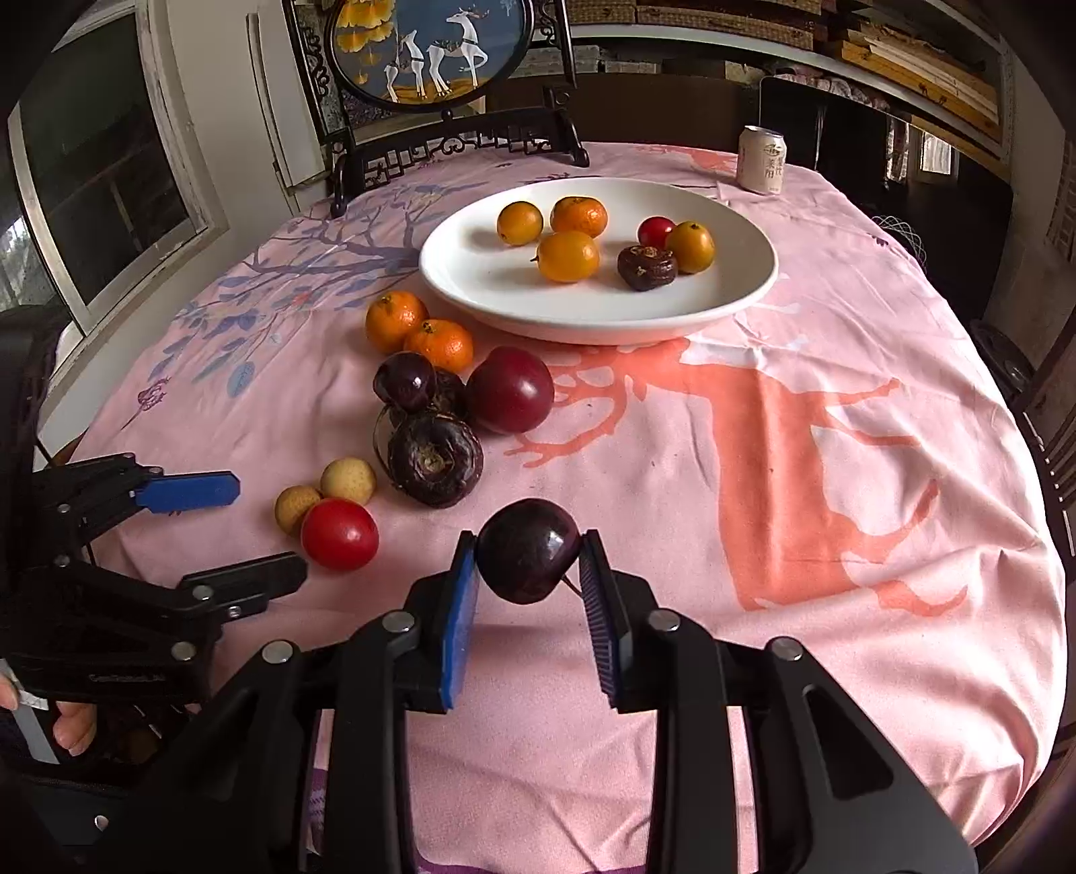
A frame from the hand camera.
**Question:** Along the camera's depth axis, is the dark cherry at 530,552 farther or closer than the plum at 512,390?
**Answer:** closer

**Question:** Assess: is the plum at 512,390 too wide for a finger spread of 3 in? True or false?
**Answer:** False

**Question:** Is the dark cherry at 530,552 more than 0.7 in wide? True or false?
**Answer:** True

